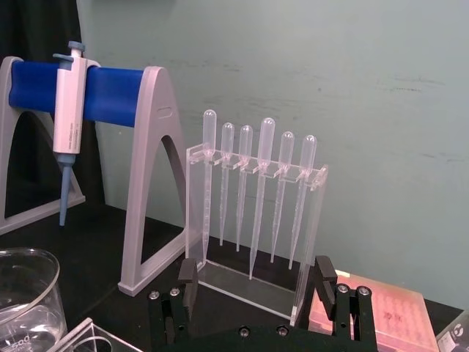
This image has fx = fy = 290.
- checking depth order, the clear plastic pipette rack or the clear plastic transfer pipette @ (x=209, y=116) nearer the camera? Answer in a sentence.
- Comparing the clear plastic pipette rack with the clear plastic transfer pipette @ (x=209, y=116), the nearer to the camera is the clear plastic transfer pipette.
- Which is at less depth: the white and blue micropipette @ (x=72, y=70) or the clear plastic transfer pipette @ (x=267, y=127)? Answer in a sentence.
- Comparing the white and blue micropipette @ (x=72, y=70) and the clear plastic transfer pipette @ (x=267, y=127), the smaller distance from the camera belongs to the clear plastic transfer pipette.
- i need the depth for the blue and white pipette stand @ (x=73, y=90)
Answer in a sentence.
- The image puts the blue and white pipette stand @ (x=73, y=90) at a depth of 0.351 metres.
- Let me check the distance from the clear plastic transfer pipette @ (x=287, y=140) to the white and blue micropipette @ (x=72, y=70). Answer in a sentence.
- The clear plastic transfer pipette @ (x=287, y=140) and the white and blue micropipette @ (x=72, y=70) sit about 0.273 metres from each other.
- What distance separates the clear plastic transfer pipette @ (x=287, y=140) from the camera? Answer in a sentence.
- In camera coordinates, the clear plastic transfer pipette @ (x=287, y=140) has a depth of 0.294 metres.
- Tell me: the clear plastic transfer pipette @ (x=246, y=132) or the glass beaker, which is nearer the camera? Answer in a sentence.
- Depth-wise, of the clear plastic transfer pipette @ (x=246, y=132) and the glass beaker, the nearer is the glass beaker.
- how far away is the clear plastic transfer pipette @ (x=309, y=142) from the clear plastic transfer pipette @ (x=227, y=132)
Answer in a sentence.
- Going straight from the clear plastic transfer pipette @ (x=227, y=132) to the clear plastic transfer pipette @ (x=309, y=142) covers 0.090 metres.
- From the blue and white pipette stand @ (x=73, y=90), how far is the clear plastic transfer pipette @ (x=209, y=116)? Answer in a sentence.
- A straight line from the blue and white pipette stand @ (x=73, y=90) to the clear plastic transfer pipette @ (x=209, y=116) would be 0.177 metres long.
